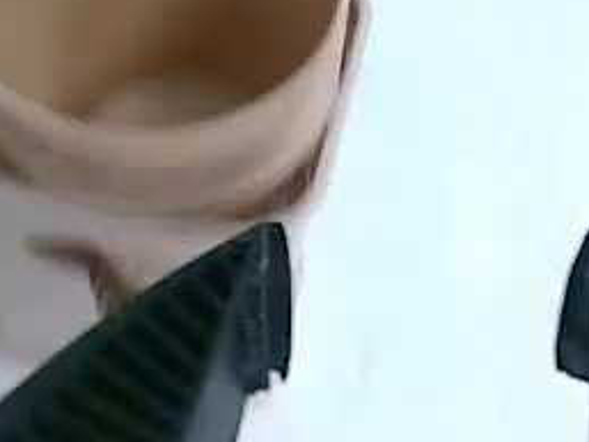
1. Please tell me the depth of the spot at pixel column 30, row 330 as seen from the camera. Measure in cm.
30.9
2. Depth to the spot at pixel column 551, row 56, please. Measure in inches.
16.4
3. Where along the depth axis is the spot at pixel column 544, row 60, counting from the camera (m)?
0.416
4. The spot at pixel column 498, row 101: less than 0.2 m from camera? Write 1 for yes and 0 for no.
0
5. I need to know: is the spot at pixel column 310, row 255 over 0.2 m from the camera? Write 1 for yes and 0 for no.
1
